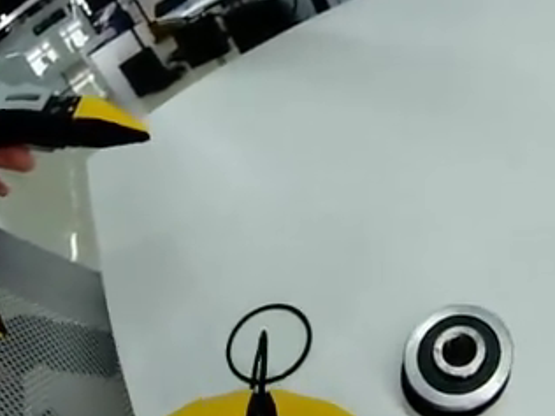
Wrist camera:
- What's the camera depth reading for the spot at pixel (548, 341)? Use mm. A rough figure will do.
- I'd estimate 114 mm.
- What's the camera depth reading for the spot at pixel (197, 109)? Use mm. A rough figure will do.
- I'd estimate 440 mm.
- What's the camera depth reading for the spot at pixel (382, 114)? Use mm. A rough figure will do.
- I'd estimate 277 mm.
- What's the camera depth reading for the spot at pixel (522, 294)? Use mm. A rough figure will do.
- I'd estimate 134 mm.
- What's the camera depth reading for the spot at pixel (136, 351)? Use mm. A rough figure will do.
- I'd estimate 194 mm.
